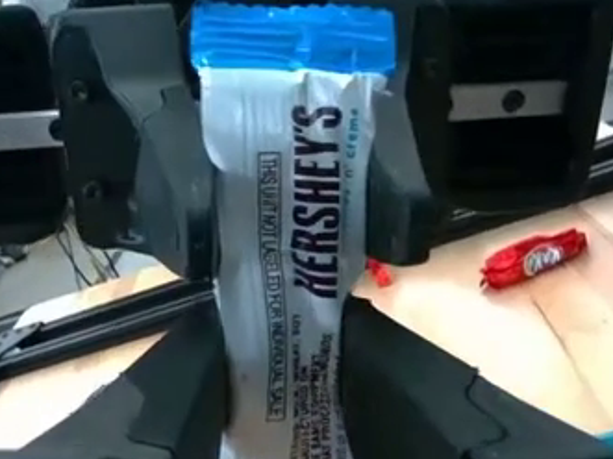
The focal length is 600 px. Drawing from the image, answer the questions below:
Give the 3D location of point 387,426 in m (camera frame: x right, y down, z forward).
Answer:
(0.010, 0.026, 0.081)

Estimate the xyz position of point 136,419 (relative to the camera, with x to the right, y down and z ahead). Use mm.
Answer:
(-18, 20, 62)

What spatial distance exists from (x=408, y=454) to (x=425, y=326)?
41.9 cm

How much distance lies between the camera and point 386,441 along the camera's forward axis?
0.268ft

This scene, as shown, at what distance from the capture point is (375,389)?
84 mm

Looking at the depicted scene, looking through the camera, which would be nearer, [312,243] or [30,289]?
[312,243]

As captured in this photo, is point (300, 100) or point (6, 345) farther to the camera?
point (6, 345)

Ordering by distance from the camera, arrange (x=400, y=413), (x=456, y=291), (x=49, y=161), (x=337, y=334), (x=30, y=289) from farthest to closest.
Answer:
(x=30, y=289), (x=456, y=291), (x=49, y=161), (x=337, y=334), (x=400, y=413)

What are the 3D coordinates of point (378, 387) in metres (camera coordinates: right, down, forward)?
(0.009, 0.021, 0.083)

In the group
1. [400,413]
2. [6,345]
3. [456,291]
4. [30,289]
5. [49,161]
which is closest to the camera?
[400,413]

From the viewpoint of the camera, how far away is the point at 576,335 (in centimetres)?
42.1

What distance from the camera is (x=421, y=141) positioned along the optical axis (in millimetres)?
151

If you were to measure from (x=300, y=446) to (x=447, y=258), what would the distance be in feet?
1.58

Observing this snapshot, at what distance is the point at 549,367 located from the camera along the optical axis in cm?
40.4

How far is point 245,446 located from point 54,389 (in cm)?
55.5

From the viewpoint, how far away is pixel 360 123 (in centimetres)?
9.3

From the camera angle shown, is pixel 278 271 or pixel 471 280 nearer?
pixel 278 271

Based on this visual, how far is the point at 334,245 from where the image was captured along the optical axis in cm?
9.5

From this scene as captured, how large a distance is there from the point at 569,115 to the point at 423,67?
0.05m

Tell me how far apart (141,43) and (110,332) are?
0.54 metres

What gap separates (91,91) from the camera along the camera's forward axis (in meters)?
0.13

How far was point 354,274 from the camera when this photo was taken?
97mm

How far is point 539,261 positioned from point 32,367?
0.52 metres
